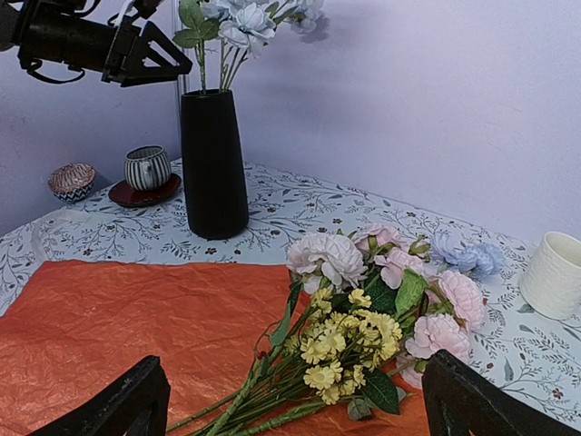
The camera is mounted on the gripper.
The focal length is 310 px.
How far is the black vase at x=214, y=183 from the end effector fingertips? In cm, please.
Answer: 35.5 cm
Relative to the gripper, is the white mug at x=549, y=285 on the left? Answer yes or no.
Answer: no
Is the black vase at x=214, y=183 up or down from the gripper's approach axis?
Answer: down
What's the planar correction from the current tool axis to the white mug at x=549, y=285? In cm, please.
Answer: right: 32.5 cm; down: 11.5 cm
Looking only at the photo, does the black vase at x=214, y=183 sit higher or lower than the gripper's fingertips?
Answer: higher
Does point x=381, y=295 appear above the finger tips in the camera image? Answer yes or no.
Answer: yes
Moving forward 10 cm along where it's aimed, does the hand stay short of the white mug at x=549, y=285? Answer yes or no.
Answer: yes
